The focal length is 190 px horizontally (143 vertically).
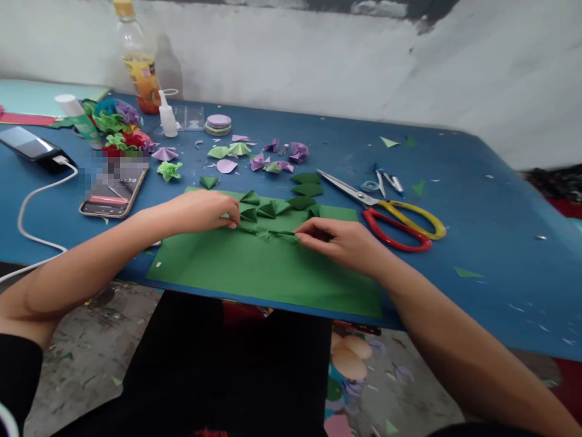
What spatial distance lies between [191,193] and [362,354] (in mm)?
1133

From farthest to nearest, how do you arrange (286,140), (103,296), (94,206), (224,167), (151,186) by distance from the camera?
(103,296), (286,140), (224,167), (151,186), (94,206)

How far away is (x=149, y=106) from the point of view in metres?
0.36

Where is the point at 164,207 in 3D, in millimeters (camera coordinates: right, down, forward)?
(-133, -15, 178)

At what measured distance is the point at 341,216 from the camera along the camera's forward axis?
377 mm

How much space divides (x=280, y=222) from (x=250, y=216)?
0.05 m

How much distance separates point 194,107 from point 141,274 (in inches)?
20.92

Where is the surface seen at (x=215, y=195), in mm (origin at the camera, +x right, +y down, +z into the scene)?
(-86, -37, 218)

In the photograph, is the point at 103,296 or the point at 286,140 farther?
the point at 103,296

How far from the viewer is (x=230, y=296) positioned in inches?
9.11

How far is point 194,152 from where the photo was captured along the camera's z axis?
0.35 m

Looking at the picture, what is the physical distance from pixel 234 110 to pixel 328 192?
37.5 centimetres

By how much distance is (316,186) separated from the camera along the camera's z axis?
388 millimetres

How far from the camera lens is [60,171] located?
0.21 m

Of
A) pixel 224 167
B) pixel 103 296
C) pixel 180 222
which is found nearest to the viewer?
pixel 180 222

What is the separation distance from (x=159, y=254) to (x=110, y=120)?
1.092 feet

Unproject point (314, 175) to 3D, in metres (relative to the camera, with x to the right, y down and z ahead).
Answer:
(0.038, -0.107, 0.407)

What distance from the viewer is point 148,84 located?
1.068 feet

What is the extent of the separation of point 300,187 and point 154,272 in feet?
0.99

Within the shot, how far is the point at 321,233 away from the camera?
301 millimetres

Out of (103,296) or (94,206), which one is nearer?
(94,206)

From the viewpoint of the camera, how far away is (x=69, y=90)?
33.6 centimetres

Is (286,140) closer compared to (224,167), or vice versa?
(224,167)
